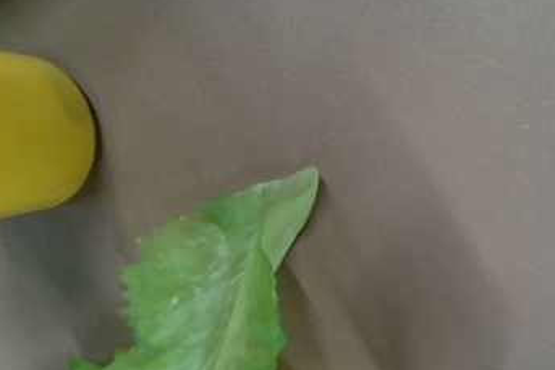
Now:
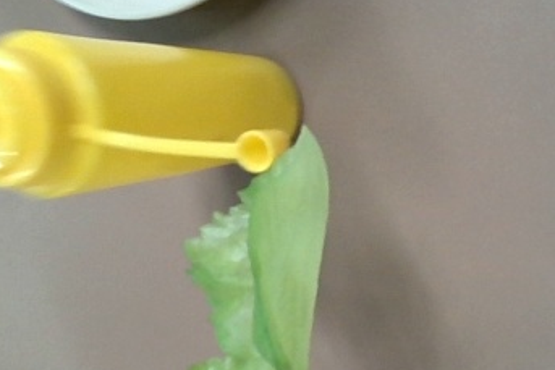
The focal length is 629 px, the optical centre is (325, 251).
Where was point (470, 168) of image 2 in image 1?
[361, 196]
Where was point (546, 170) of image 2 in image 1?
[471, 190]
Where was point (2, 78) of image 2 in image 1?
out of view
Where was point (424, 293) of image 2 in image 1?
out of view
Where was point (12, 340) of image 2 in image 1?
out of view
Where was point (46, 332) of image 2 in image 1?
out of view
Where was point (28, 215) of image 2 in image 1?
out of view
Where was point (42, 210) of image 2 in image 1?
out of view
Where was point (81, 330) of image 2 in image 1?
out of view
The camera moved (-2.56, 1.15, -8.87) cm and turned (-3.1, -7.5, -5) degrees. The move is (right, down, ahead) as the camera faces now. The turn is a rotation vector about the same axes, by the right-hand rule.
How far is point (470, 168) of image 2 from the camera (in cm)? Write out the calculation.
In image 1: (361, 196)
Lens distortion: small
Corrected for the turn = (361, 196) rotated by (3.1, 7.5, 5) degrees = (451, 167)
Shift in x = 451 - 470 = -19 px
Pixels from centre = 451 - 325 = 126 px
Depth = (focal length × move right - pixels from centre × move ahead) / shift = (629 × (-2.56) - 126 × (-8.87)) / (-19) = (-1610.24 - (-1117.62)) / (-19) = -492.62 / (-19) = 25.9 cm
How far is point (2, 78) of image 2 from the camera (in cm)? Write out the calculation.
In image 1: out of view, so can't triangulate
Estimated depth ≈ 15.4 cm
